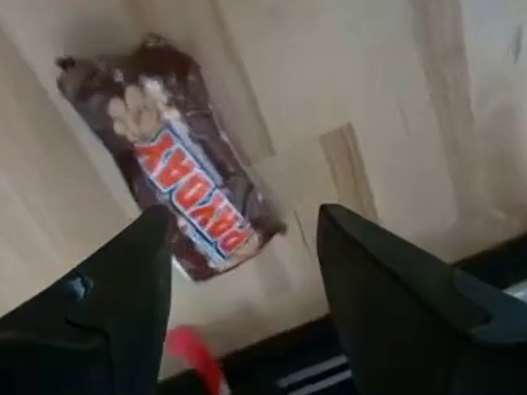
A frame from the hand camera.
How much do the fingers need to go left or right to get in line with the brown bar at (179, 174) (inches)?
Left: 0.8 in.

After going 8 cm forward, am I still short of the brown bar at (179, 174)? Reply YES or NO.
NO.

